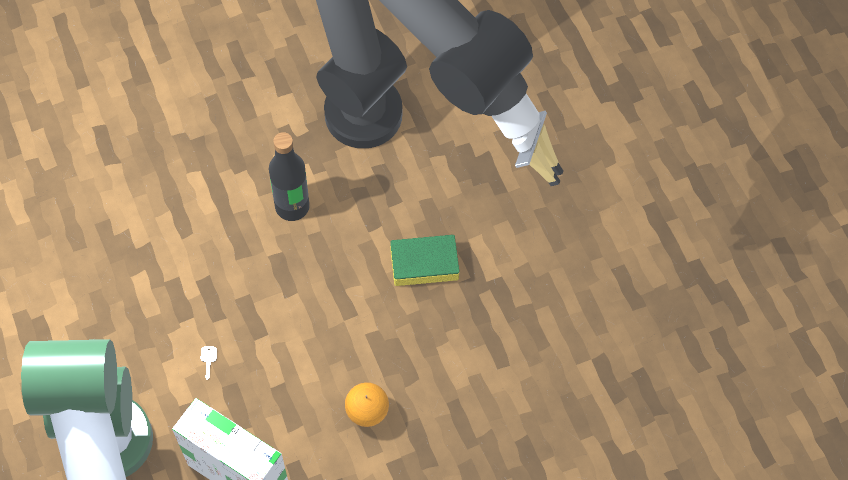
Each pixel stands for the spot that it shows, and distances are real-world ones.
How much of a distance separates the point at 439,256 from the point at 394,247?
0.077 m

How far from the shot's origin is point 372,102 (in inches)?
97.70

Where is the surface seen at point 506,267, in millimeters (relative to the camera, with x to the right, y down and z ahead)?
(140, 47, 2519)

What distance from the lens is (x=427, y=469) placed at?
2.366 m

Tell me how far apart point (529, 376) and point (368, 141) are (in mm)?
504

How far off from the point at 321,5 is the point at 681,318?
2.600ft

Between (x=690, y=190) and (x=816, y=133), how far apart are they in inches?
10.30

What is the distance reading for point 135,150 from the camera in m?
2.604

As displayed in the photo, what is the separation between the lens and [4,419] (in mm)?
2390

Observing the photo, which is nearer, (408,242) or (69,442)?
(69,442)

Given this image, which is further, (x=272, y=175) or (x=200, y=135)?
(x=200, y=135)

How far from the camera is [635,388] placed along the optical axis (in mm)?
2430

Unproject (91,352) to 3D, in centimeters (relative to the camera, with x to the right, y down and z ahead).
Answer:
(-46.1, 15.6, 205.0)

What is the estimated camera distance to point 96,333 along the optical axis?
8.058 feet

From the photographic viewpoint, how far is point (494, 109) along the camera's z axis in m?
2.186

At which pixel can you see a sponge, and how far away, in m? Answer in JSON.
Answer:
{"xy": [424, 260], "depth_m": 2.485}

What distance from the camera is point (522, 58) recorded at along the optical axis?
2164 millimetres

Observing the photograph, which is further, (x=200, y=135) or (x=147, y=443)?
(x=200, y=135)
